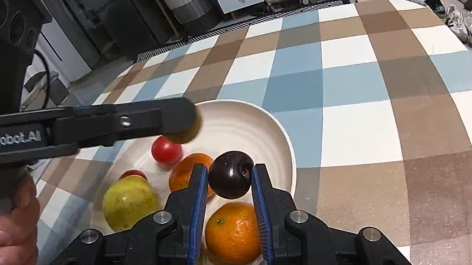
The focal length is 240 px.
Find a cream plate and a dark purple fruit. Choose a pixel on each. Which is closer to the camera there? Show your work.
Cream plate: pixel (280, 139), depth ≈ 19.8 cm
Dark purple fruit: pixel (230, 175), depth ≈ 12.9 cm
Comparison: 12.9 < 19.8
Closer: dark purple fruit
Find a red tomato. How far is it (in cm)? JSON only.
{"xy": [166, 150], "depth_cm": 24.3}
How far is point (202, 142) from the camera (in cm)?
26.4
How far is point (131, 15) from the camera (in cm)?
218.8
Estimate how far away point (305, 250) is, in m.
0.062
